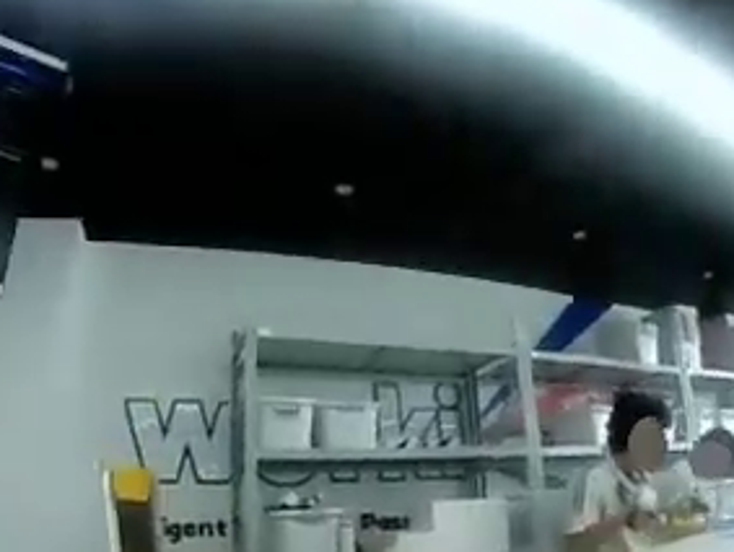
Of the point at x=605, y=392 and the point at x=584, y=125, which one is farther from the camera?
Answer: point at x=605, y=392
Is it the point at x=686, y=47 or the point at x=587, y=247 that's farther from the camera?
Answer: point at x=587, y=247
What is the depth value of the point at x=32, y=71, in m? Leave out the unit.
Answer: 0.63
Which one's further back, the point at x=29, y=330 or the point at x=219, y=3?
Answer: point at x=29, y=330
Based on this photo, what's the distance between the point at x=29, y=330 and the point at x=32, y=71, in m? Leave out the unit.
Answer: 2.50
